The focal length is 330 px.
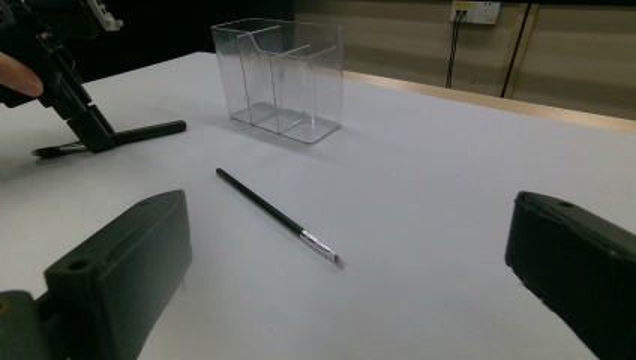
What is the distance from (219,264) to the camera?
0.201 meters

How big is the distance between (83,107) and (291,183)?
211 millimetres

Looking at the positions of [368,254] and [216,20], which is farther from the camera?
[216,20]

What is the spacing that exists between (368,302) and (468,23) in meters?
1.408

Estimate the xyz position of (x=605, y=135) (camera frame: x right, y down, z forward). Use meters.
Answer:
(0.280, -0.042, 0.315)

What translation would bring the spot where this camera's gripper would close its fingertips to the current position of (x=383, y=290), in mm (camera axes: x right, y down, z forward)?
(28, 55, 69)

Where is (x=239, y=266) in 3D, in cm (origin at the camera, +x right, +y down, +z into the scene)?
(-4.8, 5.3, 20.0)

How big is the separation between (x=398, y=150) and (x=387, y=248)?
0.126 meters

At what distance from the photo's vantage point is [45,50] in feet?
0.879

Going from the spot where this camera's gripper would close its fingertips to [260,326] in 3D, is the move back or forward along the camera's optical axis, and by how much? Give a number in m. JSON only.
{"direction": "forward", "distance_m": 0.054}

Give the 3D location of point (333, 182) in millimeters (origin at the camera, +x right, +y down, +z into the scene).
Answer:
(13, 2, 270)

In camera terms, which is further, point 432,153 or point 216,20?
point 216,20

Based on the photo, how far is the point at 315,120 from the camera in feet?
1.025

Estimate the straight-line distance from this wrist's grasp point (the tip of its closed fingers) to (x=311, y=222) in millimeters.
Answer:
120

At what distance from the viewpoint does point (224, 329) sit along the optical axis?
0.544ft

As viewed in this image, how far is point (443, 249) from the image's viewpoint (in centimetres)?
20.4

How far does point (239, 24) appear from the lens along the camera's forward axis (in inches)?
13.94

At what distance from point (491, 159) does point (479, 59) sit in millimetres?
1236

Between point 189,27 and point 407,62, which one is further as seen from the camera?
point 407,62

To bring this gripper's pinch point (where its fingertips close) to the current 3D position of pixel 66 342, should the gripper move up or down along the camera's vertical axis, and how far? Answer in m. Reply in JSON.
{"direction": "down", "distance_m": 0.020}

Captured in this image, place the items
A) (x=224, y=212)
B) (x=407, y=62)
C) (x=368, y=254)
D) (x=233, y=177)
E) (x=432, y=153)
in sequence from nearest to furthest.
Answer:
(x=368, y=254) → (x=224, y=212) → (x=233, y=177) → (x=432, y=153) → (x=407, y=62)

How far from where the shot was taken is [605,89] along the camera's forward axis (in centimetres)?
115.6

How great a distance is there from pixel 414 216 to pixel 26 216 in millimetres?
290

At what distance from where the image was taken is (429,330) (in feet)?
0.528

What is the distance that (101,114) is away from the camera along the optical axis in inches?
12.85

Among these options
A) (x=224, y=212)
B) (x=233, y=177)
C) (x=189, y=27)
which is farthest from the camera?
(x=189, y=27)

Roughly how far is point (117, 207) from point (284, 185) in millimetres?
130
